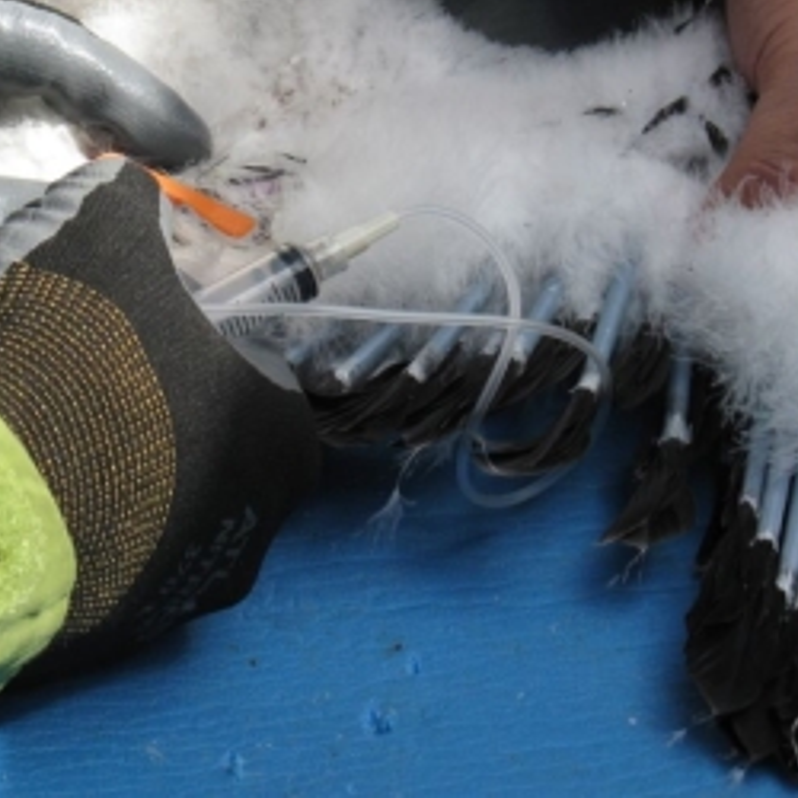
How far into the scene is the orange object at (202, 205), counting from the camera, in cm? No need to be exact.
62 centimeters
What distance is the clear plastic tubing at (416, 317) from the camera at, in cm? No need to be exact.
59 centimeters
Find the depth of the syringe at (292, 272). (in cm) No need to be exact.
59 centimeters
